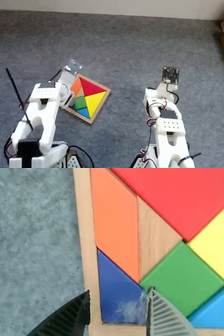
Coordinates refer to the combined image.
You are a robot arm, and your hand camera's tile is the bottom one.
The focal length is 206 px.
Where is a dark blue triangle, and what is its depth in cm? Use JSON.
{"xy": [115, 290], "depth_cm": 12.9}
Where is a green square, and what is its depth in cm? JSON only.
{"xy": [184, 279], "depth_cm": 11.7}
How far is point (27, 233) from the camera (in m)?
0.137
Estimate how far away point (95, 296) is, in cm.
13.2
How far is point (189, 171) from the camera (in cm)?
10.5
